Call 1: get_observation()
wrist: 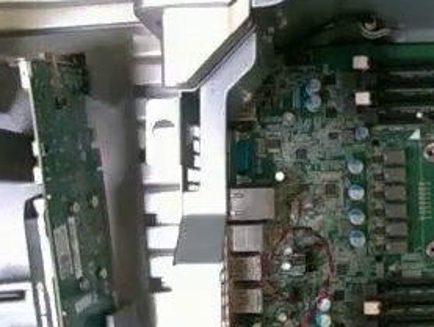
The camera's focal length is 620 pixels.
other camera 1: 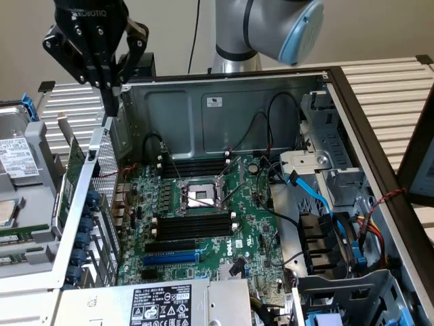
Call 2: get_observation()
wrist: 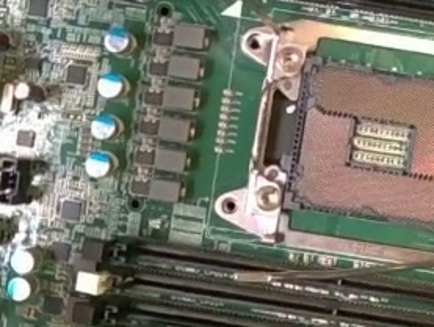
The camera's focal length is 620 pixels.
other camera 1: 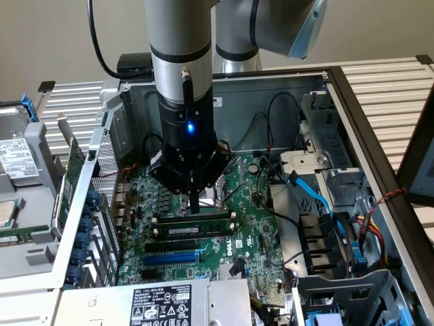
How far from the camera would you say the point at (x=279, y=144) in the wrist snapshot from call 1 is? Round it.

14 in.

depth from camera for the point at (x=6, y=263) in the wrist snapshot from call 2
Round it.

9 in.

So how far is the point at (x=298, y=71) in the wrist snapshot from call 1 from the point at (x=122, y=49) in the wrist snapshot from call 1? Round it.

4 in.

